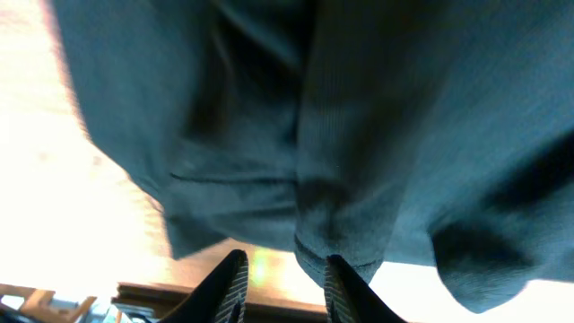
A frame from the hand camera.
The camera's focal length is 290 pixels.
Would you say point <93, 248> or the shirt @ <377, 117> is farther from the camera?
point <93, 248>

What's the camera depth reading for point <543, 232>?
0.120 metres

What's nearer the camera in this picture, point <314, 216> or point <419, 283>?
point <314, 216>

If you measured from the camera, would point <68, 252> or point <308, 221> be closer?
point <308, 221>

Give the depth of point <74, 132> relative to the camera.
0.148 metres

